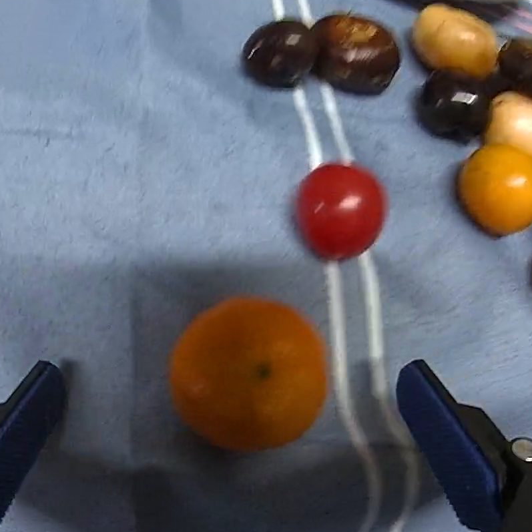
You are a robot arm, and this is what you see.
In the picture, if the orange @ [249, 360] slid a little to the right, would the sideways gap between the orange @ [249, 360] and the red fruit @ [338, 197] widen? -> no
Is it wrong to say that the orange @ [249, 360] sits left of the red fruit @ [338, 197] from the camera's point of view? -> no
